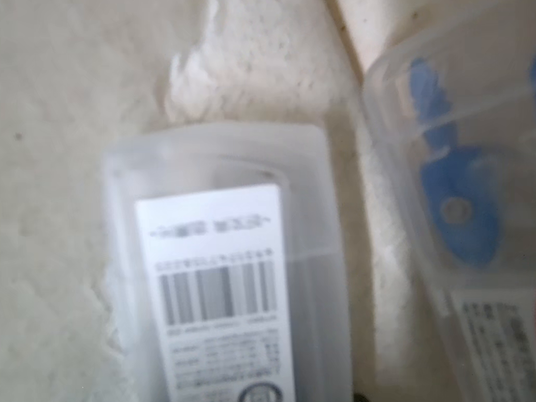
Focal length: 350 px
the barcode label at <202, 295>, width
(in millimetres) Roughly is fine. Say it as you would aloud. ten millimetres
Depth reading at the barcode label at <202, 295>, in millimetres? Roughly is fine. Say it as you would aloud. seventy-two millimetres
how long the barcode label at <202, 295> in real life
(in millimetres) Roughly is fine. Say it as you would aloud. twenty-four millimetres
